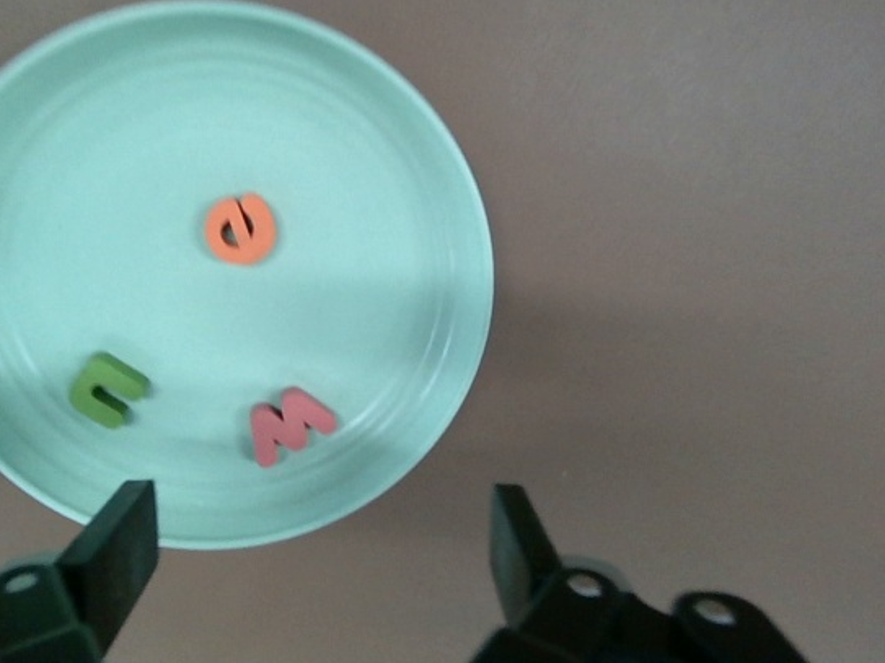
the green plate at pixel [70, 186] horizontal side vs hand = left
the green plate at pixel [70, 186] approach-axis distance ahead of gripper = 6.9 cm
